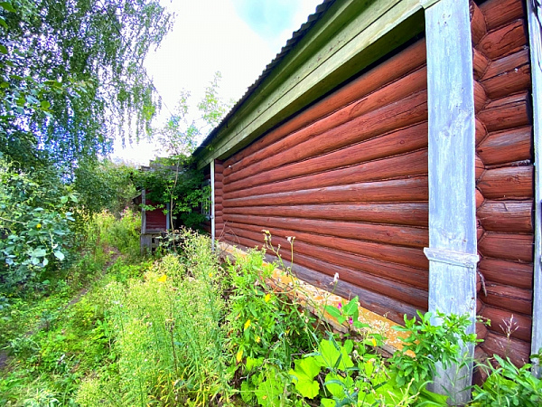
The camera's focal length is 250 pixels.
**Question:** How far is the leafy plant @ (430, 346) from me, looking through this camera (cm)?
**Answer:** About 148.8 centimeters.

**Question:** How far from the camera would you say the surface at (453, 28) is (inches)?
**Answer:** About 71.4 inches.

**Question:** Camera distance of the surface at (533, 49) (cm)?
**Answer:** About 164.2 centimeters.

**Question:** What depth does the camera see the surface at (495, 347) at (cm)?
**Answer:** About 178.4 centimeters.

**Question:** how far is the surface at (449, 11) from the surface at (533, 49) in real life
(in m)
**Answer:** About 0.601 meters.

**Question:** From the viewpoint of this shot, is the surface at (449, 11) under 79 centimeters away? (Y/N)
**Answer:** N.

